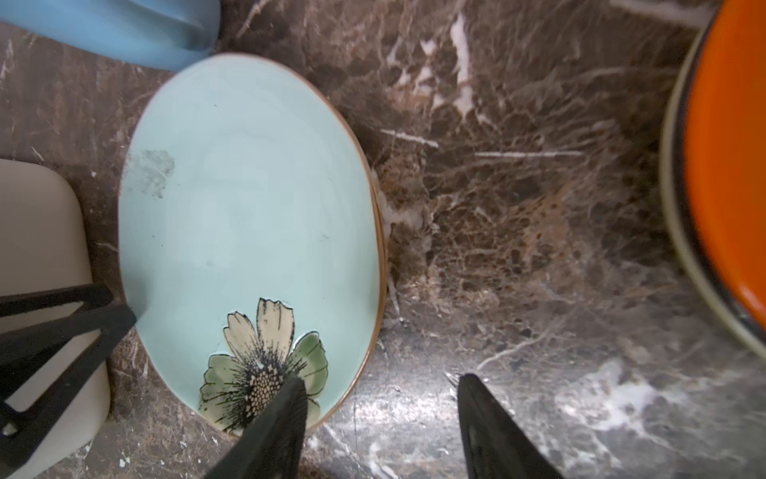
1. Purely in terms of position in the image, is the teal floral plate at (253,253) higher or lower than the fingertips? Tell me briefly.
The teal floral plate at (253,253) is higher in the image.
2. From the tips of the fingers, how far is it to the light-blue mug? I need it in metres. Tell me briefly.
Approximately 0.197 meters.
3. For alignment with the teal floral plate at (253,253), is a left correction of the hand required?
Yes.
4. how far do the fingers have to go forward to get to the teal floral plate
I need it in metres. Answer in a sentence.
That'd be 0.079 meters.
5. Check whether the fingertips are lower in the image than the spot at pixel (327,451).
No.
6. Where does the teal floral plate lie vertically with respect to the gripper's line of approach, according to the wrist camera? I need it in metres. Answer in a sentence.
Offset is 0.007 meters up.
